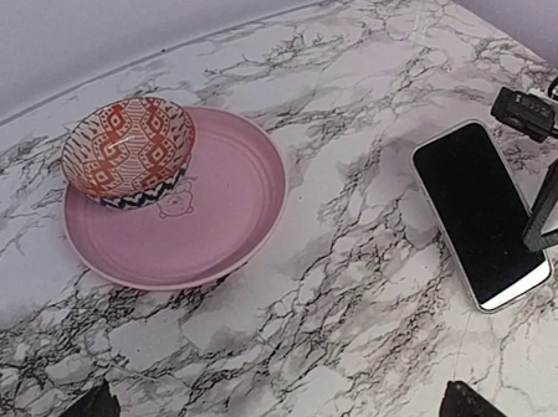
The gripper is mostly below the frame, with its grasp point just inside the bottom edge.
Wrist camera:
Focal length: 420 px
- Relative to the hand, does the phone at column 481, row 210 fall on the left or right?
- Right
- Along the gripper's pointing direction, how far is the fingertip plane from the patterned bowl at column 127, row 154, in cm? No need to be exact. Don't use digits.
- Thirty centimetres
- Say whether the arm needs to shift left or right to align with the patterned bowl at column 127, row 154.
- Left
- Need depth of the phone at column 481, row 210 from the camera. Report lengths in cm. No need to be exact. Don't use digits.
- Thirty-two centimetres
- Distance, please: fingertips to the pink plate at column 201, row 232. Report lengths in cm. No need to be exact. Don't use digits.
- Twenty-six centimetres
